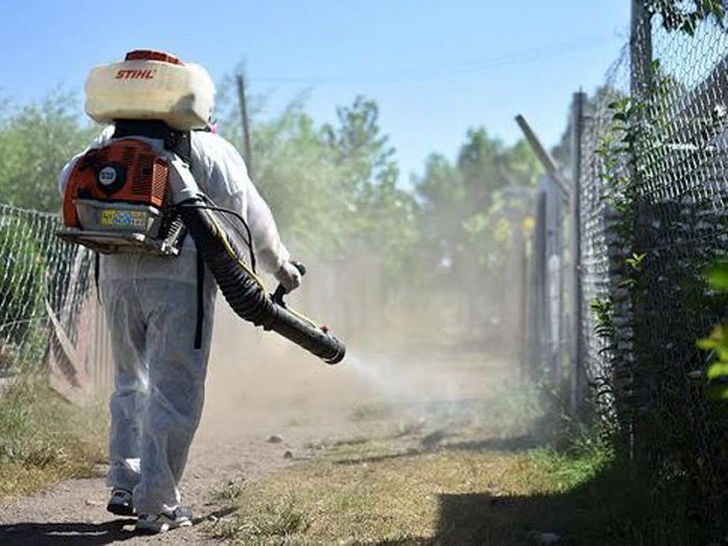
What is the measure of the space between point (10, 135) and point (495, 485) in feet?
57.8

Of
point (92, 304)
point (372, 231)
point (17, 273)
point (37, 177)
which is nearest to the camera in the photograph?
point (17, 273)

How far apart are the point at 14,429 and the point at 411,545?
421cm

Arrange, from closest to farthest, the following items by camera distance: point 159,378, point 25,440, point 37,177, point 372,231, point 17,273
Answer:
point 159,378
point 25,440
point 17,273
point 37,177
point 372,231

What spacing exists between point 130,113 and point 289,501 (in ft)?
6.19

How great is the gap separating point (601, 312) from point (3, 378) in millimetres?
4191

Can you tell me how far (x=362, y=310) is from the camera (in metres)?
60.1

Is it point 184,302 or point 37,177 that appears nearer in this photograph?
point 184,302

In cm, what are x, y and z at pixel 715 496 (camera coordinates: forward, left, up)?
(684, -117, -74)

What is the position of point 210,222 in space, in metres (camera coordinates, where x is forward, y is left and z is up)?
(8.46, 0.63, 0.21)

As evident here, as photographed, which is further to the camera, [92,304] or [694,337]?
[92,304]

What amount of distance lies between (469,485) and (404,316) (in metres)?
62.6

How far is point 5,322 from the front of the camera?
43.6 feet

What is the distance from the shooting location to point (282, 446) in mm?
14625

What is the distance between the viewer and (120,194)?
8258 millimetres

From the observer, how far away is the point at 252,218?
30.6 feet

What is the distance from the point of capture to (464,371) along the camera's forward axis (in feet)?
99.1

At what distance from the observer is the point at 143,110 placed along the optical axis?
8.69 meters

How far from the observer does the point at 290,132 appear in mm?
40844

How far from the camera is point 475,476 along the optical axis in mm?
11016

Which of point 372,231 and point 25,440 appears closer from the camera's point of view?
point 25,440

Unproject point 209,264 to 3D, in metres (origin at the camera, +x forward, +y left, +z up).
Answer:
(8.52, 0.64, 0.04)

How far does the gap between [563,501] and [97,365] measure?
25.5 ft
